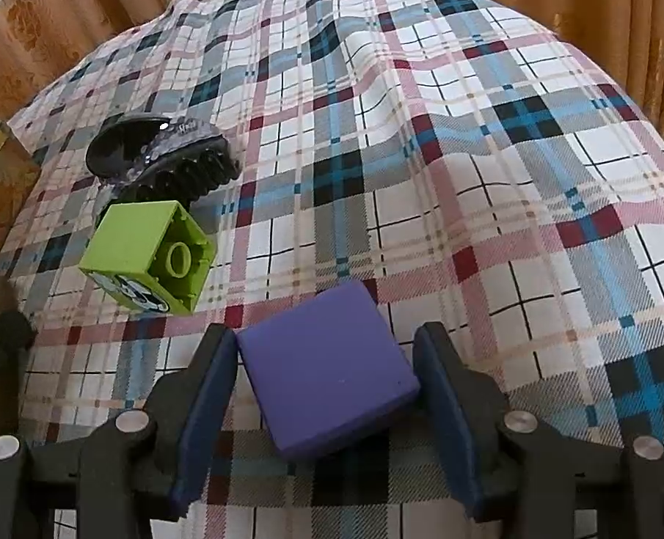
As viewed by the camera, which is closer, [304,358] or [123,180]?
[304,358]

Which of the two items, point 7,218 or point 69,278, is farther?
point 7,218

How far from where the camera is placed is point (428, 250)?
140 millimetres

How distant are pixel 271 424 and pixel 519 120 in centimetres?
13.4

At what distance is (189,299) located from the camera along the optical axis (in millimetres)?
161

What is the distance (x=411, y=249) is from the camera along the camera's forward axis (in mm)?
143

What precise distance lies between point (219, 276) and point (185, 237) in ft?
0.065

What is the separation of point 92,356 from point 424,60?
0.649 ft

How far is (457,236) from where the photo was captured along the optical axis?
0.448 ft

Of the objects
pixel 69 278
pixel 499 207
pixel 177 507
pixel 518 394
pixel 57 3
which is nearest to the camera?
pixel 177 507

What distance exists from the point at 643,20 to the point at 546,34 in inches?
19.65

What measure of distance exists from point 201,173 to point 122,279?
0.060m

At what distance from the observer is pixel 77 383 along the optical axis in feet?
0.526

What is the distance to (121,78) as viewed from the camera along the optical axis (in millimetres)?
302

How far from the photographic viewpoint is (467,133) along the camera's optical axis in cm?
15.6

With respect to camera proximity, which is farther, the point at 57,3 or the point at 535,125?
the point at 57,3

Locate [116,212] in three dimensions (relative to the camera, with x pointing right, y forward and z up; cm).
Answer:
(-8.5, 16.2, 2.1)

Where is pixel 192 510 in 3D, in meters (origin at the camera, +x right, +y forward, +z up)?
(-0.041, 0.118, -0.074)

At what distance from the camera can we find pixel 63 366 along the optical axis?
0.552 feet

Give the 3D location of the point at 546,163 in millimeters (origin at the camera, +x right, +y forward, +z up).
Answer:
(73, 138, 34)

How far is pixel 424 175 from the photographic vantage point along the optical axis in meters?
0.154

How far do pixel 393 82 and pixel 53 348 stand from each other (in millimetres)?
195

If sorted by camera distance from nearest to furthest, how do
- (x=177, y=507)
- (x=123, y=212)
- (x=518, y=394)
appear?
(x=177, y=507) → (x=518, y=394) → (x=123, y=212)
